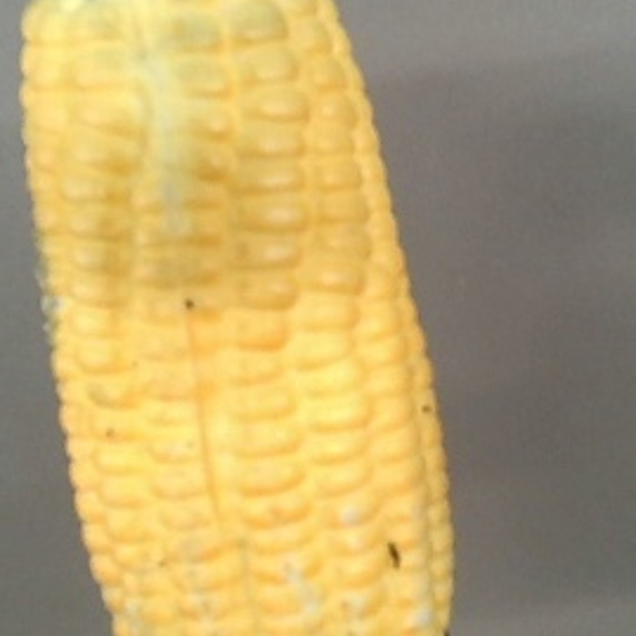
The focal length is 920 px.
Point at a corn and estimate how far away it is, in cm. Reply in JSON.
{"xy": [242, 365], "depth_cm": 10.1}
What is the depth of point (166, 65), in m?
0.094
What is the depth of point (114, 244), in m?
0.097
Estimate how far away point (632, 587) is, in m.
0.284
